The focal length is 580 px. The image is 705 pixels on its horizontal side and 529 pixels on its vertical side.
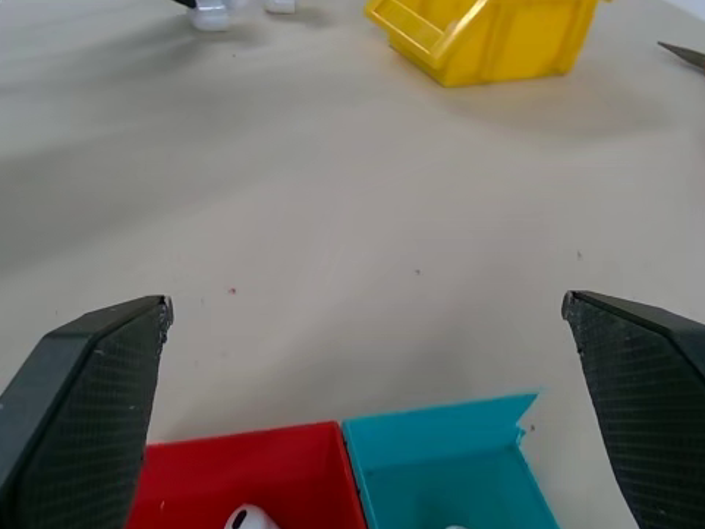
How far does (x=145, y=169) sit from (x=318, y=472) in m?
0.229

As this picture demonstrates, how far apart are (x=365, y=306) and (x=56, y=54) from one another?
14.15 inches

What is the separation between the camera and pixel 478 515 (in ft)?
0.670

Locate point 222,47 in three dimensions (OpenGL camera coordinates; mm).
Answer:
(-115, 192, -508)

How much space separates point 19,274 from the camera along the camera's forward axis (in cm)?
27.3

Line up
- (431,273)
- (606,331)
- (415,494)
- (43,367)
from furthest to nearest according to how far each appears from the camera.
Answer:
(431,273), (415,494), (606,331), (43,367)

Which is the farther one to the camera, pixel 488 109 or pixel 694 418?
pixel 488 109

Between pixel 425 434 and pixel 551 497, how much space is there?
2.20 inches

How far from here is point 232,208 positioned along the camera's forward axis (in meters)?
0.332

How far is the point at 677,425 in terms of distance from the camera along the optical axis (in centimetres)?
7.2

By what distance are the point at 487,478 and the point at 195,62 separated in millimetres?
407

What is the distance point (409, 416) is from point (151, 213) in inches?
7.72

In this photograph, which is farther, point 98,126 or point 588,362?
point 98,126

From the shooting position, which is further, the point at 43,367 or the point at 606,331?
the point at 606,331

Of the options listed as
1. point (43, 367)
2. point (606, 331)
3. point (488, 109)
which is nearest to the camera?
point (43, 367)

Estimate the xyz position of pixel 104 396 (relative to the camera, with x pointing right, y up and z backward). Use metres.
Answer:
(-0.032, -0.017, -0.074)

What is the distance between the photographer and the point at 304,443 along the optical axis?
0.192 m

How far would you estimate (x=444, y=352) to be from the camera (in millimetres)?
268

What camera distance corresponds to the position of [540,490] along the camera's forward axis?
0.699 feet

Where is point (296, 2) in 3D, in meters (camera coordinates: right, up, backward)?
(-0.060, 0.281, -0.617)

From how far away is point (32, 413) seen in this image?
0.062 metres

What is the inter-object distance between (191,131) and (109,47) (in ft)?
0.526

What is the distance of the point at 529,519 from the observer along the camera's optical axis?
0.205 m
